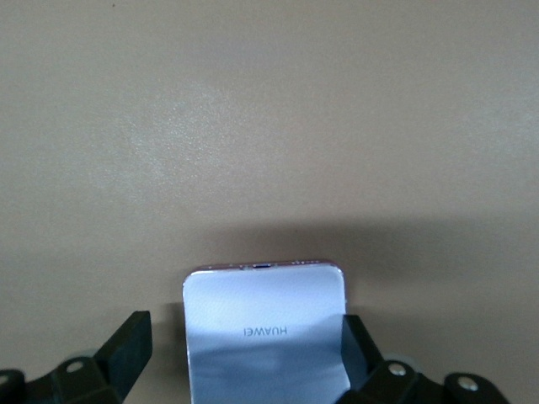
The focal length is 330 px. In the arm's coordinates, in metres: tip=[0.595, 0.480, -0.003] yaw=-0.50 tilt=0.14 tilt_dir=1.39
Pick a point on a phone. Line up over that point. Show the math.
Phone: pixel (265, 328)
Spot straight below the gripper: (250, 321)
Error right in the image ≈ 0.009 m
Error up in the image ≈ 0.004 m
Image right, in the arm's axes = (cos(yaw), sin(yaw)) = (cos(-0.50), sin(-0.50)) = (0.878, -0.479)
Image up, in the arm's axes = (-sin(yaw), cos(yaw)) = (0.479, 0.878)
Move = error right × image right + error up × image up = 0.009 × (0.878, -0.479) + 0.004 × (0.479, 0.878) = (0.010, -0.001) m
Target = tip + move = (0.595, 0.480) + (0.010, -0.001) = (0.605, 0.479) m
Distance to move = √(0.010² + (-0.001)²) = 0.010 m
Lined up before the move (within 0.02 m)? 0.010 < 0.02, so yes
